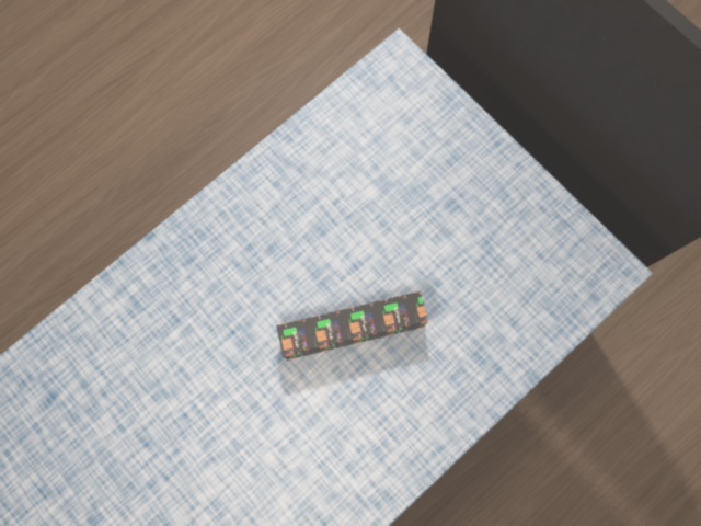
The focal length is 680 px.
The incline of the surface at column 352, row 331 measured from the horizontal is 0°.
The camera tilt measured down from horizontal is 76°.
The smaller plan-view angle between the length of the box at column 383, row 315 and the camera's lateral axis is 13°.
